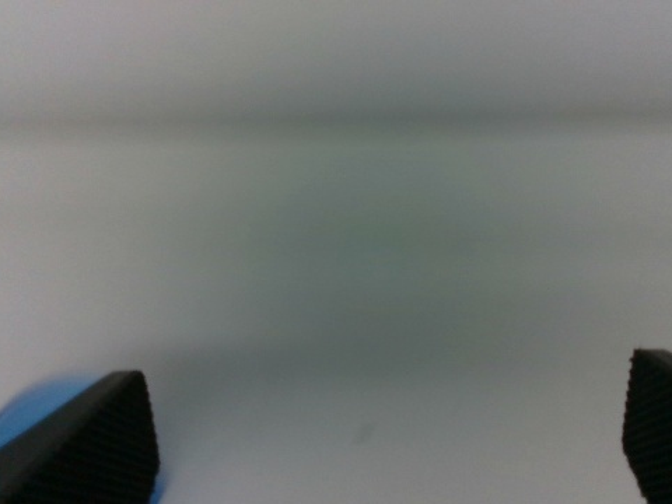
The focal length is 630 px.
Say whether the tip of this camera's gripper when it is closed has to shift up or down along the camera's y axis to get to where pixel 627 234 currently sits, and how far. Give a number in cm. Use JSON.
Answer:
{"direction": "up", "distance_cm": 4.5}

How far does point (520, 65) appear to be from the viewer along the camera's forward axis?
0.598m

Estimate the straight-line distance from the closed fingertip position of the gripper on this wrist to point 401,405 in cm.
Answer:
24.5

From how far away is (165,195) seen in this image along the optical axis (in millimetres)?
495

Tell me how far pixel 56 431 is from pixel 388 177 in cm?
42.5

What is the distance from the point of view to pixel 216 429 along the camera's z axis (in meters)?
0.351

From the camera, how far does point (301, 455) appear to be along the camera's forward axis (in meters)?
0.339

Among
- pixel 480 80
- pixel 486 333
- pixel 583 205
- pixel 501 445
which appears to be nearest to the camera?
pixel 501 445

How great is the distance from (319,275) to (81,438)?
333 mm

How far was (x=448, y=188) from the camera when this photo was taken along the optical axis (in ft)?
1.599

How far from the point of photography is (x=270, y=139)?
0.552 m

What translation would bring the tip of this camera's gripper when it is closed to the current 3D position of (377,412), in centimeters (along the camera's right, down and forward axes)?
(1.2, 5.7, 23.6)

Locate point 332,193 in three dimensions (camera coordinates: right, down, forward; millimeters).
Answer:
(-3, -45, 489)

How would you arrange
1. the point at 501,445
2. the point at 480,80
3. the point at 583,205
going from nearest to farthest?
1. the point at 501,445
2. the point at 583,205
3. the point at 480,80

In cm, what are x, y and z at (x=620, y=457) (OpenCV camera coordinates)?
(15.0, 10.8, 32.9)

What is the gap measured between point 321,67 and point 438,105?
11.9 cm

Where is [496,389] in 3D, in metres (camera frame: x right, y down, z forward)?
(0.092, 0.079, 0.360)

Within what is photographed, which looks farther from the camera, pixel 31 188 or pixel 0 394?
pixel 31 188

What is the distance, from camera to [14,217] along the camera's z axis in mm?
483

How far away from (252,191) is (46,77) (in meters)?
0.285

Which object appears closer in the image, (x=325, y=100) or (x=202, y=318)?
(x=202, y=318)

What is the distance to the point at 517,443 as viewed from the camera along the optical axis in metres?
0.338

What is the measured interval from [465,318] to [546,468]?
103mm

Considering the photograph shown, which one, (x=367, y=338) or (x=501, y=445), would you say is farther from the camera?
(x=367, y=338)

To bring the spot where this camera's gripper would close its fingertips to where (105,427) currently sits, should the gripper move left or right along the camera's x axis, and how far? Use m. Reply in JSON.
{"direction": "left", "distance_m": 0.048}

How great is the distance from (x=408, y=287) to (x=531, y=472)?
0.456ft

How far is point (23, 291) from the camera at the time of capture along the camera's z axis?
429 mm
